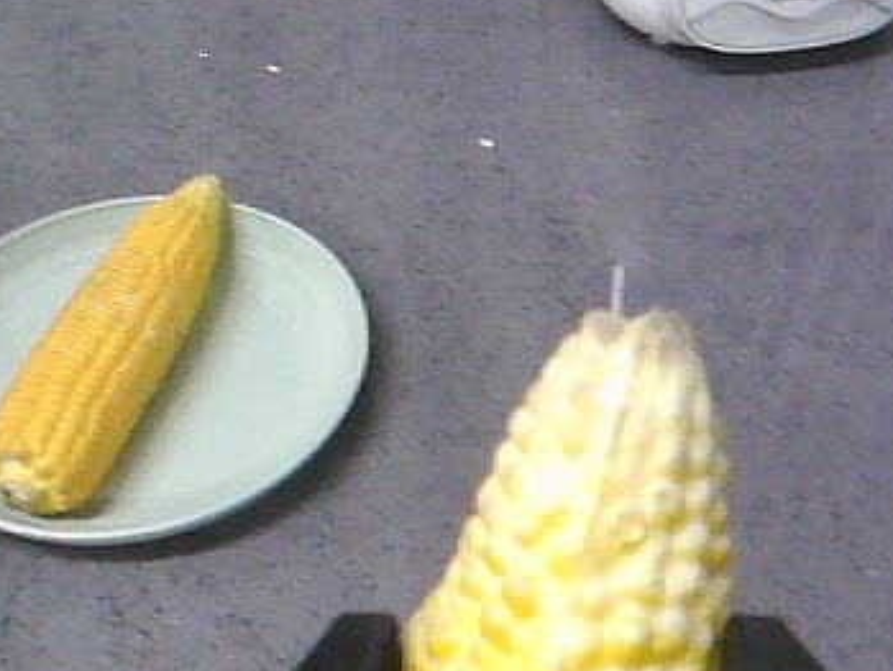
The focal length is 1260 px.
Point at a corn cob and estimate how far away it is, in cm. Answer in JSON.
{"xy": [55, 439], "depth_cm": 49.4}
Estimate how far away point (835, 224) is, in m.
0.671
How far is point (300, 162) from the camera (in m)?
0.679
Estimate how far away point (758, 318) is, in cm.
62.4
